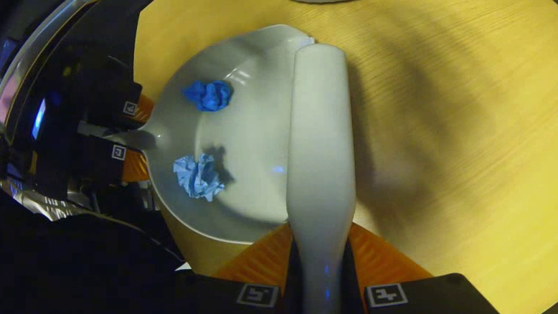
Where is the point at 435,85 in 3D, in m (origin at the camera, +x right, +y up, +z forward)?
(0.132, 0.067, 0.153)

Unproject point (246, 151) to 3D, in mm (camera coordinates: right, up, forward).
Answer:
(-32, 5, 220)

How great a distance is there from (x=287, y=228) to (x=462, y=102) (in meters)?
0.18

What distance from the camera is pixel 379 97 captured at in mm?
174

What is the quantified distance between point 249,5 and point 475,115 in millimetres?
284

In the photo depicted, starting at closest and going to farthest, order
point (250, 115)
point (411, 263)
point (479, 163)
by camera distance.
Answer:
point (411, 263) → point (479, 163) → point (250, 115)

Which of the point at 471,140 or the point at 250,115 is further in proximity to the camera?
the point at 250,115

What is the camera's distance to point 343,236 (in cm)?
10.6

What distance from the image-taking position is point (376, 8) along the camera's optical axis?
0.17 m

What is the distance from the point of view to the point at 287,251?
11.0 centimetres

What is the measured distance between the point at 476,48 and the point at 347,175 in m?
0.19

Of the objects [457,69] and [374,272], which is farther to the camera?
[457,69]

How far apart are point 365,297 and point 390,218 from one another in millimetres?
126

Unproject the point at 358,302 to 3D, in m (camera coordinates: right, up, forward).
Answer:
(0.026, -0.064, 0.067)

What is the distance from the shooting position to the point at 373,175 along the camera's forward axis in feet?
0.59

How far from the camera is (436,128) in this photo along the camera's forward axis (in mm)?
155

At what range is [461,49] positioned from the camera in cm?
13.7

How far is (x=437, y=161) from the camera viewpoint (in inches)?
6.16

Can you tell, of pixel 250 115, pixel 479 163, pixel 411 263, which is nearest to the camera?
pixel 411 263

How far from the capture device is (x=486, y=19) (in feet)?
0.38

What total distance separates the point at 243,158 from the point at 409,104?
0.530ft

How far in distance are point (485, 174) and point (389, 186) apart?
9.1 centimetres
